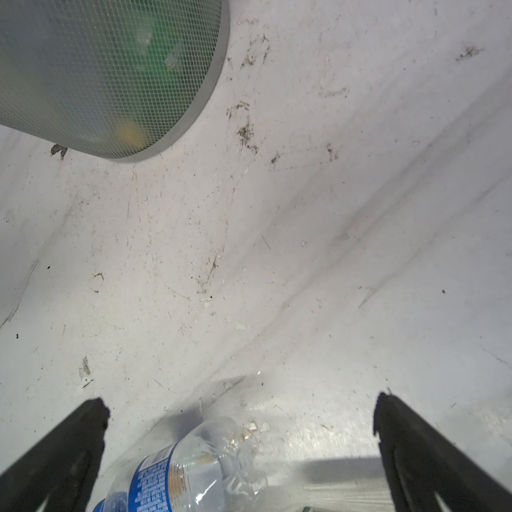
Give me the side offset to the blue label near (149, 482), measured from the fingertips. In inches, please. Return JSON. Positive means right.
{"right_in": -2.5}

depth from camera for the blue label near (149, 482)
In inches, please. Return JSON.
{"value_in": 8.0}

